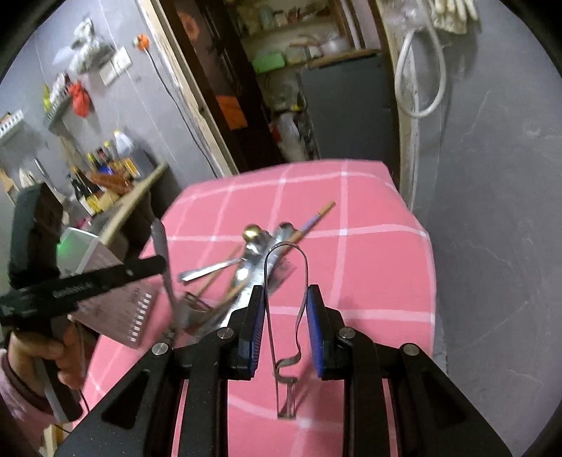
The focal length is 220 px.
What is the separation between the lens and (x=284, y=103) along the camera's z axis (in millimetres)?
1654

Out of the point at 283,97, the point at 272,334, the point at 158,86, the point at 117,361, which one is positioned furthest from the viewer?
the point at 283,97

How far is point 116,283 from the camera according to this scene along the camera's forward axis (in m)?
0.12

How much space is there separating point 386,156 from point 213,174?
0.89 meters

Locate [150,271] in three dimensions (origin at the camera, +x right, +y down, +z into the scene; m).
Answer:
(-0.122, 0.031, 0.173)

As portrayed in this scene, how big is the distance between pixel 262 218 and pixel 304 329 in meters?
0.18

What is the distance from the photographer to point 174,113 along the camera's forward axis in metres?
0.62

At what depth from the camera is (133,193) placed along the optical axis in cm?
68.4

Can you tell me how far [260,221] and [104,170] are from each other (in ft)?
3.00

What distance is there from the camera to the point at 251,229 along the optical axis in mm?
314

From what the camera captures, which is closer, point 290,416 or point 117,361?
point 290,416

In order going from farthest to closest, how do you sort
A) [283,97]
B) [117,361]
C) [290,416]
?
[283,97], [117,361], [290,416]

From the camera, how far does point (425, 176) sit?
2.263 feet

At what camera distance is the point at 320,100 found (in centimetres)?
85.3

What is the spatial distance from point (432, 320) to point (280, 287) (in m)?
0.17

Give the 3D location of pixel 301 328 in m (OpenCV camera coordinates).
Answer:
(0.019, 0.090, 0.201)

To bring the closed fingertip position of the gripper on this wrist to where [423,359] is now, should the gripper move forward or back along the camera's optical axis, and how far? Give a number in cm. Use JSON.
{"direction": "back", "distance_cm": 7.3}

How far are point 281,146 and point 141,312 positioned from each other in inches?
60.97

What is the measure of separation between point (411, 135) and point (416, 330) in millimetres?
692

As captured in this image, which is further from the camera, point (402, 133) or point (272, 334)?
point (402, 133)

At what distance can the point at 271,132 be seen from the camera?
4.835ft

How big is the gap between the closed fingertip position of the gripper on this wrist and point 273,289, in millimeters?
121

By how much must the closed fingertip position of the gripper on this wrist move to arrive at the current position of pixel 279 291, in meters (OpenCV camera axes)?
(-0.004, 0.025, 0.113)

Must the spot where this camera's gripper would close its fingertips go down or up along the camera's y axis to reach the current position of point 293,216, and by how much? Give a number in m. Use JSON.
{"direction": "up", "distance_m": 0.067}

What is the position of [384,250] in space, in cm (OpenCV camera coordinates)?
(11.4, 1.5, 22.5)

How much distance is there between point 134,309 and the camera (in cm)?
25.9

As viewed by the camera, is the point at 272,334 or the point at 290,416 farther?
the point at 272,334
